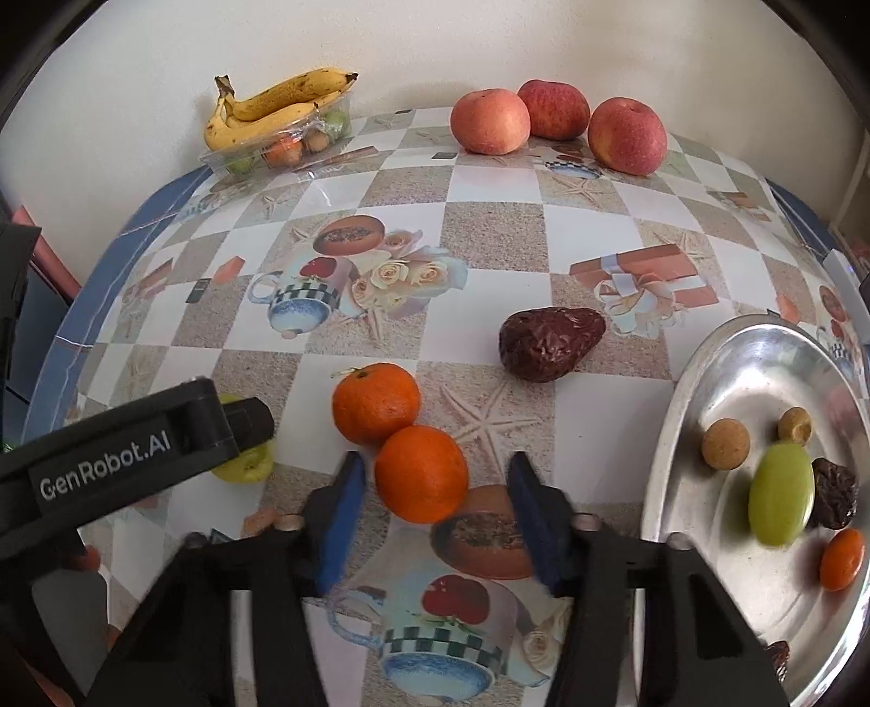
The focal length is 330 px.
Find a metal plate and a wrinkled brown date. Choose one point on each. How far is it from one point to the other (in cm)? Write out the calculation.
Metal plate: at (701, 380), depth ≈ 10.9 cm
Wrinkled brown date: at (550, 342), depth ≈ 12.8 cm
Offset in the image plane ≈ 7.0 cm
Depth offset = 12.8 − 10.9 = 1.9 cm
Straight-line distance = √(offset in the image plane² + depth offset²) = √(7.0² + 1.9²) = 7.3 cm
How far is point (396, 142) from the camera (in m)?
0.291
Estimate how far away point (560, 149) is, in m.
0.257
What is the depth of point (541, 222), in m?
0.193
